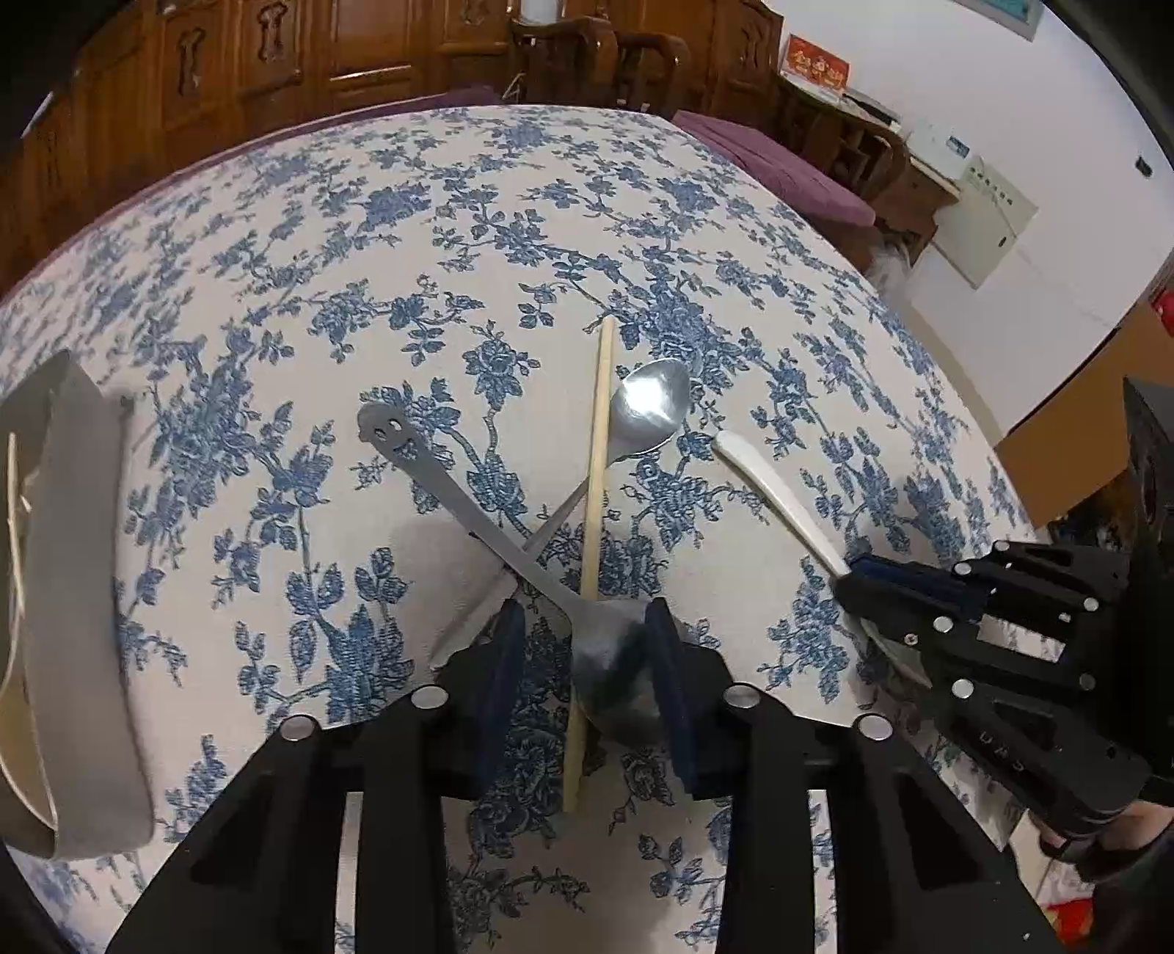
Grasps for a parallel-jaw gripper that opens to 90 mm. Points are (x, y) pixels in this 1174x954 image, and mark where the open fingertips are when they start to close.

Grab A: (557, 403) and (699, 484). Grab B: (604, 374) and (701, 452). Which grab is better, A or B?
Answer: B

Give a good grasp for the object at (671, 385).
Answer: [[599, 378], [703, 438]]

